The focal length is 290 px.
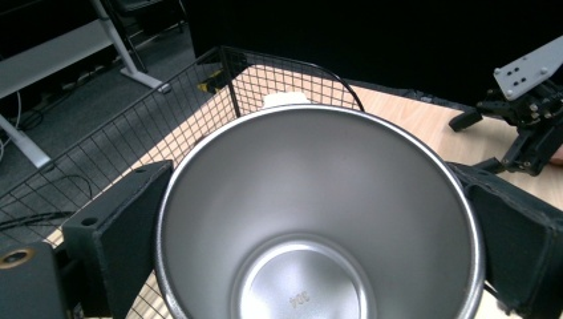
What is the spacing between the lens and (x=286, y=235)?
0.365 ft

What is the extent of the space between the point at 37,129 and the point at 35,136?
67 millimetres

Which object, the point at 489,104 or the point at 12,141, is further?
the point at 12,141

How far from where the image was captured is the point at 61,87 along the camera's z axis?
1.930 m

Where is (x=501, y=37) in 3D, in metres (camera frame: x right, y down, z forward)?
(0.419, -0.232, 0.545)

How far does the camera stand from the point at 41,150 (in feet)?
4.880

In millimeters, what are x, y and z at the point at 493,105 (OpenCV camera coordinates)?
(292, -75, 394)

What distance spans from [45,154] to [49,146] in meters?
0.133

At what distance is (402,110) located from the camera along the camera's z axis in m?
0.491

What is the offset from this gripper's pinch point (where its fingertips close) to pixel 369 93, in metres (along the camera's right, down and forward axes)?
(0.154, -0.130, 0.420)

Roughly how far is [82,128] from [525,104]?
1.958 meters

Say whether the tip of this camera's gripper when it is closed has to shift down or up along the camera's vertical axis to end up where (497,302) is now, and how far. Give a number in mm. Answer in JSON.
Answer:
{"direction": "down", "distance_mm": 125}

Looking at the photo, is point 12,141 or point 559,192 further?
point 12,141

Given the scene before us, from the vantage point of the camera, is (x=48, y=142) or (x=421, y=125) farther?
(x=48, y=142)

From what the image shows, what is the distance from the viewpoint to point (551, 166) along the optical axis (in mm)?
377

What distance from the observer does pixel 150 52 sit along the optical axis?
2.248 m

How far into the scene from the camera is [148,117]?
1.642 meters

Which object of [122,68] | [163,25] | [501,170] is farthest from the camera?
[163,25]

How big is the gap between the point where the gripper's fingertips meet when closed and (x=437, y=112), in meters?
0.452

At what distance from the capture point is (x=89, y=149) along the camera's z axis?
1511mm

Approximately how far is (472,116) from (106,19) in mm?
2003

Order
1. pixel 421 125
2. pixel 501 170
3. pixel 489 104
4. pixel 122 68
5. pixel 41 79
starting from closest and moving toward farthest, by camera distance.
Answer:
pixel 501 170 → pixel 489 104 → pixel 421 125 → pixel 41 79 → pixel 122 68

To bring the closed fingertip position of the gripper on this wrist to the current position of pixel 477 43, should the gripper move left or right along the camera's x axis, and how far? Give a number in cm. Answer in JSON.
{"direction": "right", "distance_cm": 38.4}

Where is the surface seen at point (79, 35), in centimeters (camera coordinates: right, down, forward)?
(-123.4, -75.8, 174.0)

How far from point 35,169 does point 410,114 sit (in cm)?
177.0

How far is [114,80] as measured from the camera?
6.583 feet

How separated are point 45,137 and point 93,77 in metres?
0.627
